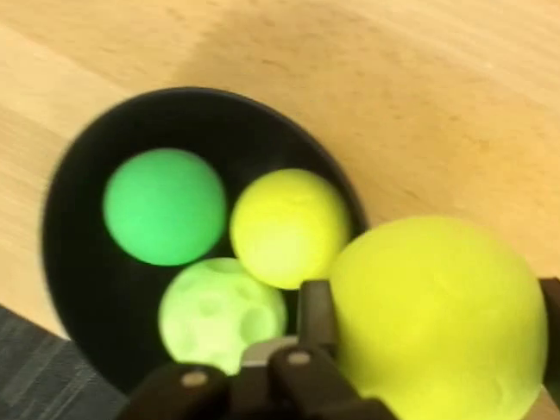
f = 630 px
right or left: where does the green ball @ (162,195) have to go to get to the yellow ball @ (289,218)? right
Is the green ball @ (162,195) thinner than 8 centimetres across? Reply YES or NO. YES
